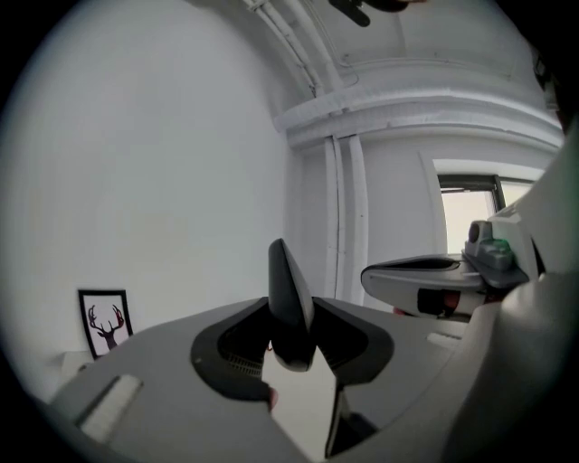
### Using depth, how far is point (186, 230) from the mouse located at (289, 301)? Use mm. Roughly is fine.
515

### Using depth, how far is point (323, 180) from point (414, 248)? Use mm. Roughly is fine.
935

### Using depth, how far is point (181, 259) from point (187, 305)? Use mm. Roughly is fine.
176

